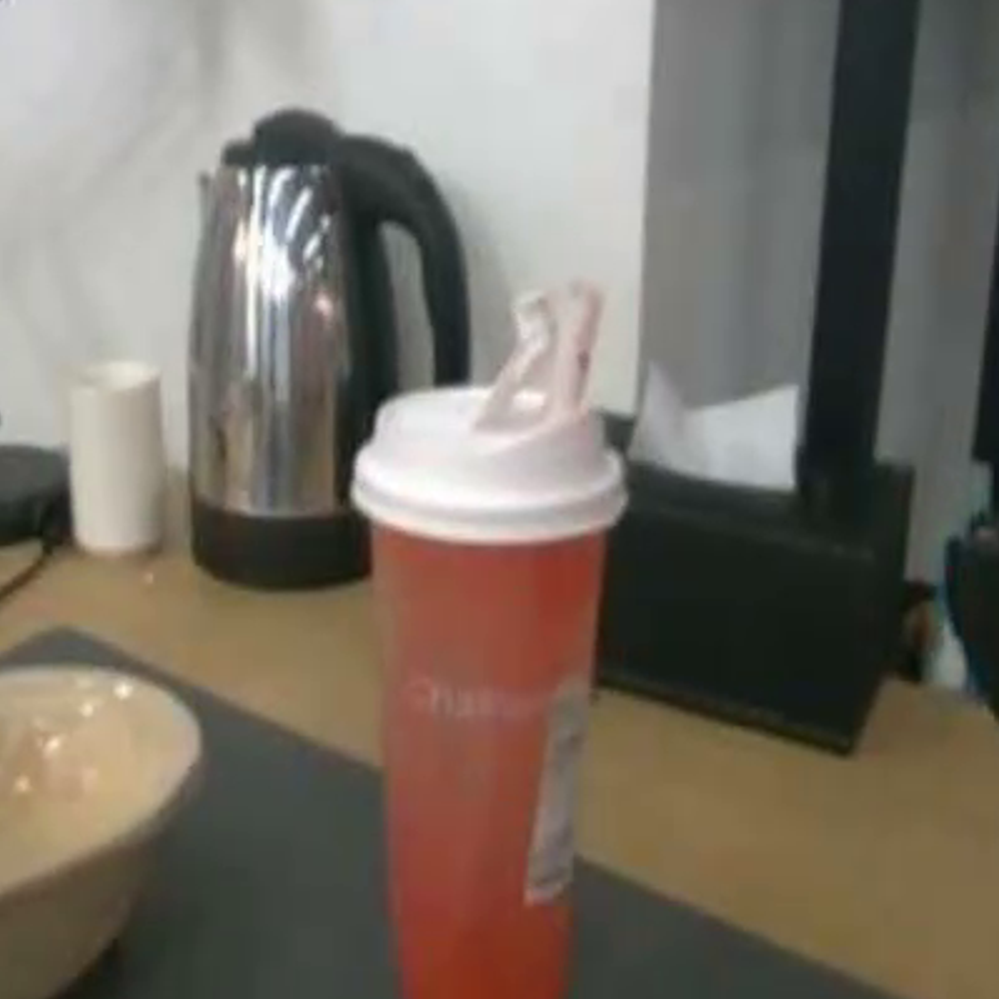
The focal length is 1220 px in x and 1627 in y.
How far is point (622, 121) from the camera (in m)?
0.773
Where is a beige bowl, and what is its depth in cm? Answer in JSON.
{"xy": [28, 792], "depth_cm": 55.1}
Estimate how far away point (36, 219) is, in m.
1.167
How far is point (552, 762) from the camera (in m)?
0.399
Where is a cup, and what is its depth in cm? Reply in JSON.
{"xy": [111, 404], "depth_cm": 85.7}
